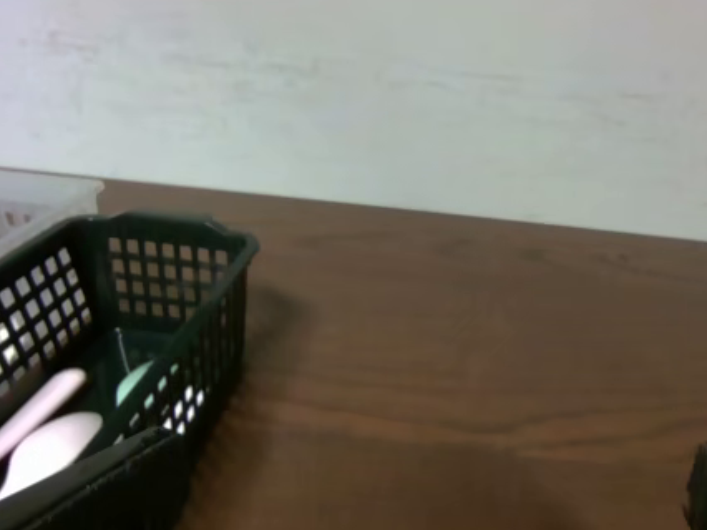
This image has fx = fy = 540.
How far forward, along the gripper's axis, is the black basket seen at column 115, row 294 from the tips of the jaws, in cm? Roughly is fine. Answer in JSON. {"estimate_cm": 25}
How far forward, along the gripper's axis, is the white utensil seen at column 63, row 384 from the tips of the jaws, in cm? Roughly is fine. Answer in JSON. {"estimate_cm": 19}
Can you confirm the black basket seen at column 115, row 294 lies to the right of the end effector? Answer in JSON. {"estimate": false}
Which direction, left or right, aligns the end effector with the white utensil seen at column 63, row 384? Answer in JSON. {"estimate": "left"}
